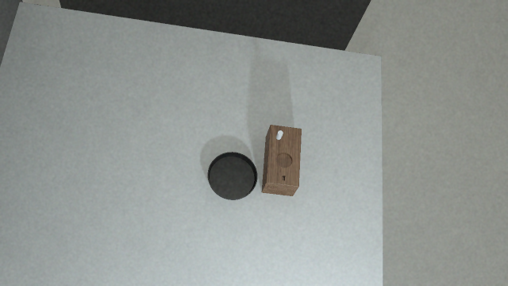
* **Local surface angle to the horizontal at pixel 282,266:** 0 deg
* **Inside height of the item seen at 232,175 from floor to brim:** 0.5 inches
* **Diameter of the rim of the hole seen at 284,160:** 1.2 inches
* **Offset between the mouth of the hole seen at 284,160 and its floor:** 0.3 inches
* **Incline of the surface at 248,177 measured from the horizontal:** 0 deg
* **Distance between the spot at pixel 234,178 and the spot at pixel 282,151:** 4.1 inches
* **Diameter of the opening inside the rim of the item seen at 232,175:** 3.5 inches
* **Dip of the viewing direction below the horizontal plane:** 65 deg
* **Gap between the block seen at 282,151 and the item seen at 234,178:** 0.5 inches
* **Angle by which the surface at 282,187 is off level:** 88 deg
